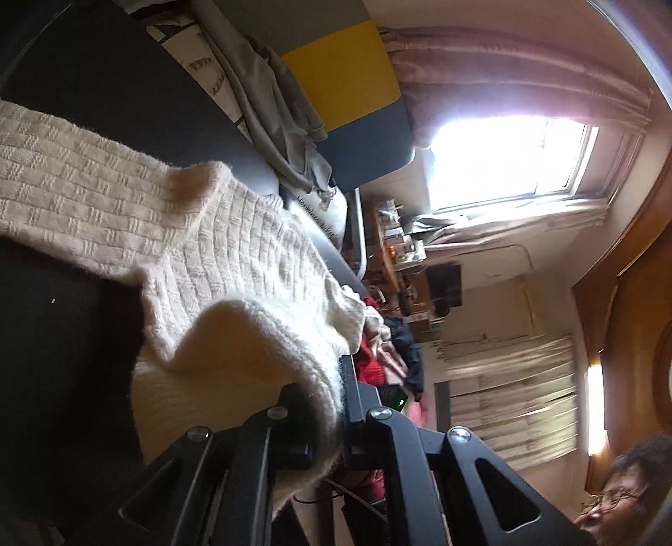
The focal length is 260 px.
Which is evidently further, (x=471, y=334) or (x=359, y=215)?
(x=471, y=334)

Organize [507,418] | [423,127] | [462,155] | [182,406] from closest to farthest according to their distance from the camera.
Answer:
[182,406]
[423,127]
[462,155]
[507,418]

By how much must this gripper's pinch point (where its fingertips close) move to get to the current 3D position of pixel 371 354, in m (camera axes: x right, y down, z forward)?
(0.126, 0.153, 0.636)

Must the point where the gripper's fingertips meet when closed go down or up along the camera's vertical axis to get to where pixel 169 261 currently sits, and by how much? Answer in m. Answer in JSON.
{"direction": "up", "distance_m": 0.064}

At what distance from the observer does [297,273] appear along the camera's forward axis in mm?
447

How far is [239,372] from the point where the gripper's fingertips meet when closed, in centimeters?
5.2

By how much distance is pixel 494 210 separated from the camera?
1720 mm

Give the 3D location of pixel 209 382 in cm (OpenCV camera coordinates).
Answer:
(-7.0, 5.2, 13.2)

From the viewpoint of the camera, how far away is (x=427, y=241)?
1.889 metres

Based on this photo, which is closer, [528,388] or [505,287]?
[528,388]

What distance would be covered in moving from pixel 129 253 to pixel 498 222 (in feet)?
7.028

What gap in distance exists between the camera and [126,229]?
16.8cm

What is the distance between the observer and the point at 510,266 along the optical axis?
2575mm

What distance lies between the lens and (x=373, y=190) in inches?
62.94

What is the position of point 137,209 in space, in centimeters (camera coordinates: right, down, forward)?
(-17.6, -7.6, 17.9)

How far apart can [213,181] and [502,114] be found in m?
1.236

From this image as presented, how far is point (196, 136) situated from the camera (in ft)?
0.909

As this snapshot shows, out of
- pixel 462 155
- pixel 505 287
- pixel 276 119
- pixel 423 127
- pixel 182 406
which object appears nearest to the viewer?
pixel 182 406

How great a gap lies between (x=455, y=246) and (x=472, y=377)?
1947 mm

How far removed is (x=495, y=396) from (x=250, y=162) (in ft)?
11.484

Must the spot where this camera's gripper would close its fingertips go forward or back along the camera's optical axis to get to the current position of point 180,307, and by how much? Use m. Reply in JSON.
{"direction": "forward", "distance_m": 0.084}

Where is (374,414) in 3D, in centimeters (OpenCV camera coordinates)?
(1.5, 4.0, 7.8)

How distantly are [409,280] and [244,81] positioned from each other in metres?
2.149

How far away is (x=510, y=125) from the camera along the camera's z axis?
3.496 ft

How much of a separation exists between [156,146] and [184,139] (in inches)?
2.14

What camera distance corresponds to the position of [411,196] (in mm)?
1678

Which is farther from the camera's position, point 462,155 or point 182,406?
point 462,155
